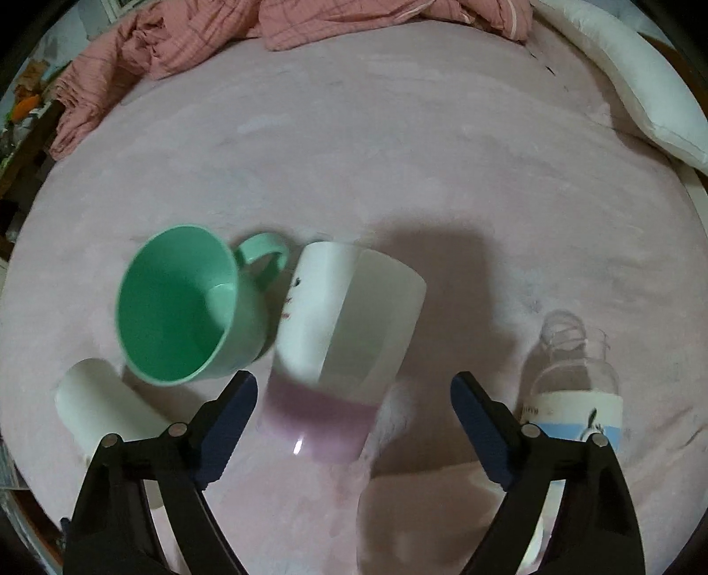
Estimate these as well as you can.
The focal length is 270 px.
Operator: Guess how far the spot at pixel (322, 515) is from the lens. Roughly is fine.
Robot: 15cm
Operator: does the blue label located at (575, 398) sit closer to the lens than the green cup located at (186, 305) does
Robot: Yes
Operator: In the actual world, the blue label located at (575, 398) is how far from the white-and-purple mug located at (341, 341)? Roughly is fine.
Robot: 14cm
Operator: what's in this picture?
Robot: a gripper's two dark fingers are over a pale pinkish surface with a cup, some containers and a clear bottle on it.
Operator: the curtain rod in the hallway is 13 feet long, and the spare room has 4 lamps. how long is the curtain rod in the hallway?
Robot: the curtain rod in the hallway is 13 feet long.
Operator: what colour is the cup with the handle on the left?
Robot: mint green
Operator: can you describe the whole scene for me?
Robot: several items sit on a pale, pinkish cloth-like surface, including a green cup, a white and purple container and a clear bottle with a label. a bunched-up pinkish-red checked cloth lies along the top, with a white pillow in the top right corner. two dark gripper fingers reach in from the bottom.
